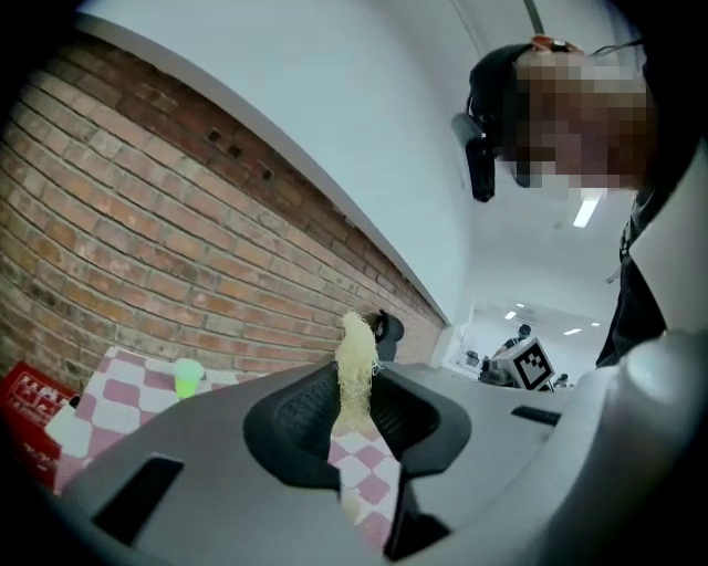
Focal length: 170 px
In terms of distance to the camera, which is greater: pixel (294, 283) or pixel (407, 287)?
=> Pixel (407, 287).
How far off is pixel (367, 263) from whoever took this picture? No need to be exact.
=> Approx. 865 millimetres.
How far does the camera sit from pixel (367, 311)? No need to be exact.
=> Approx. 946 millimetres.
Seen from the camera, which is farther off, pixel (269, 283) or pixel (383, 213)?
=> Pixel (383, 213).
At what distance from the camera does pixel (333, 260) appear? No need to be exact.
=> Approx. 699 millimetres.
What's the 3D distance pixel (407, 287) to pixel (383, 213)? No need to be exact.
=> Approx. 760 millimetres.
